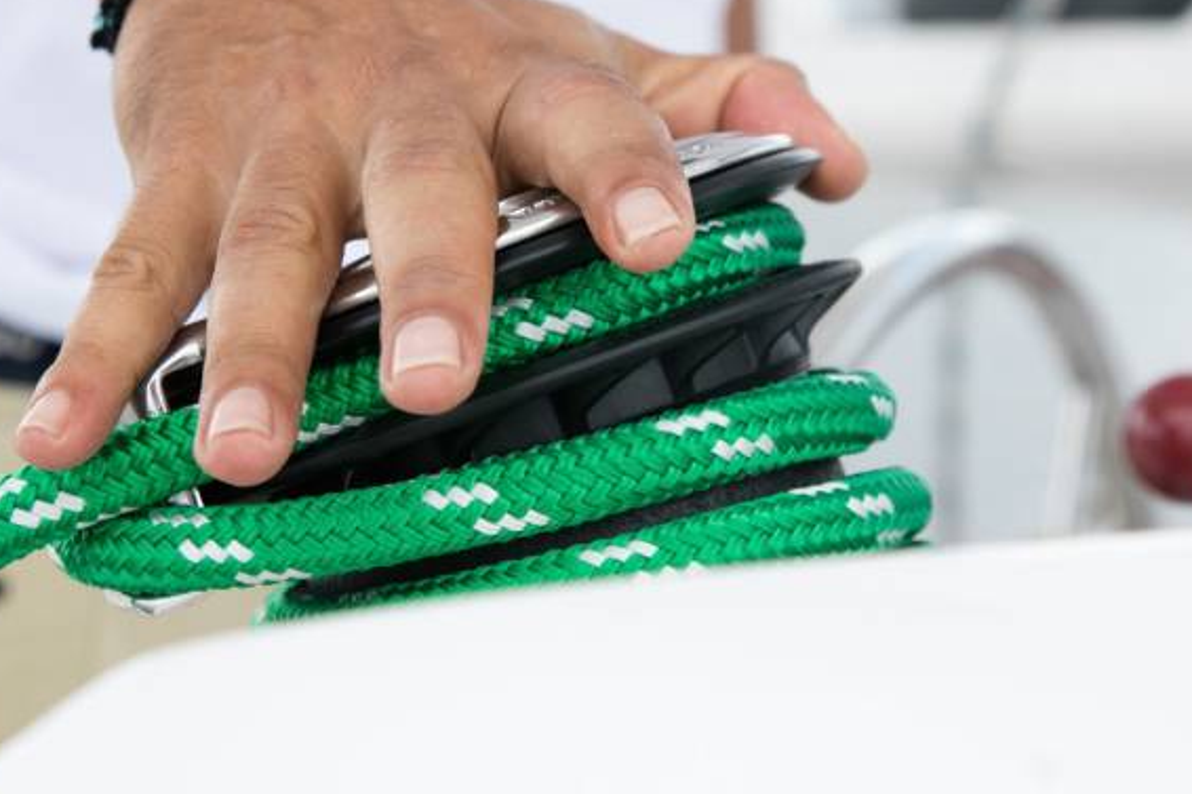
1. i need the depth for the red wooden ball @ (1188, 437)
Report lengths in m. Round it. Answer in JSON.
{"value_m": 0.92}
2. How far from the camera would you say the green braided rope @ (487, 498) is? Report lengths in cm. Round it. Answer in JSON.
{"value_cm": 67}
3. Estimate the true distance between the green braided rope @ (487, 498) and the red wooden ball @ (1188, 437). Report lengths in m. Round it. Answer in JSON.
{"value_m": 0.30}
